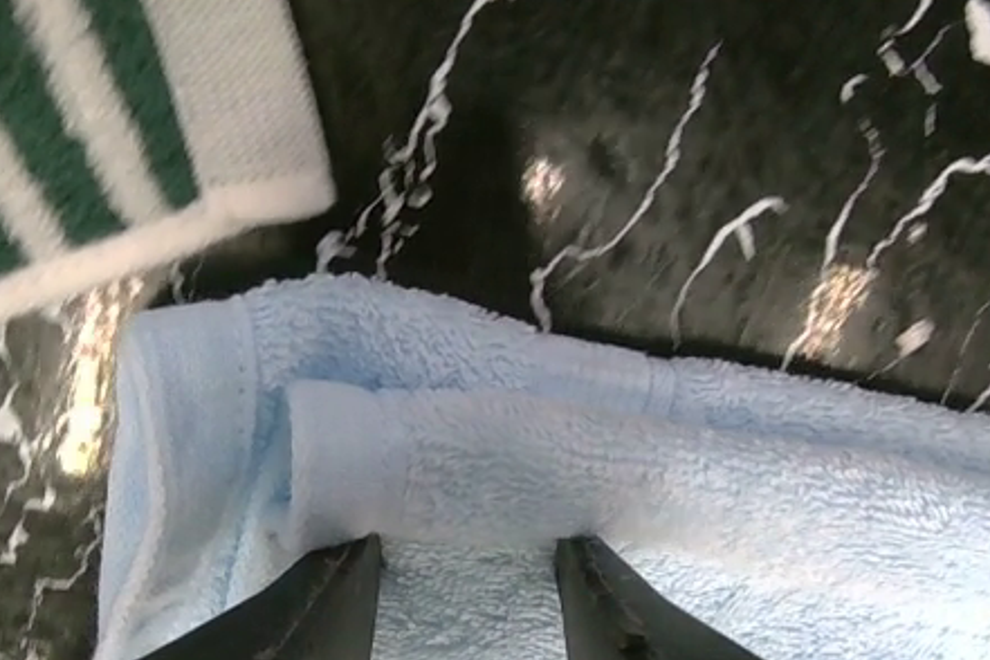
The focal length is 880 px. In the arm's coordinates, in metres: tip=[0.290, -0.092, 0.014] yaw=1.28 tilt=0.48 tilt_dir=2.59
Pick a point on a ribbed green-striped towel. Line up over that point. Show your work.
Ribbed green-striped towel: at (25, 97)
Going straight down, the gripper lands at: (463, 555)
Gap right in the image ≈ -0.058 m
Gap up in the image ≈ 0.073 m
Image right, in the arm's axes = (cos(yaw), sin(yaw)) = (cos(1.28), sin(1.28)) = (0.287, 0.958)
Image up, in the arm's axes = (-sin(yaw), cos(yaw)) = (-0.958, 0.287)
Move = gap right × image right + gap up × image up = -0.058 × (0.287, 0.958) + 0.073 × (-0.958, 0.287) = (-0.087, -0.035) m
Target = tip + move = (0.290, -0.092) + (-0.087, -0.035) = (0.203, -0.127) m
Length of the move = √((-0.087)² + (-0.035)²) = 0.094 m
Lined up before the move (within 0.02 m)? 0.094 ≥ 0.02, so no
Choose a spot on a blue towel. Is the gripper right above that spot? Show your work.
Blue towel: at (912, 555)
Going straight down, the gripper lands at: (463, 555)
Gap right in the image ≈ 0.080 m
Gap up in the image ≈ -0.002 m
Image right, in the arm's axes = (cos(yaw), sin(yaw)) = (cos(1.28), sin(1.28)) = (0.287, 0.958)
Image up, in the arm's axes = (-sin(yaw), cos(yaw)) = (-0.958, 0.287)
Move = gap right × image right + gap up × image up = 0.080 × (0.287, 0.958) + (-0.002) × (-0.958, 0.287) = (0.025, 0.076) m
Target = tip + move = (0.290, -0.092) + (0.025, 0.076) = (0.315, -0.016) m
Length of the move = √(0.025² + 0.076²) = 0.080 m
Lined up (within 0.02 m)? 0.080 ≥ 0.02, so no
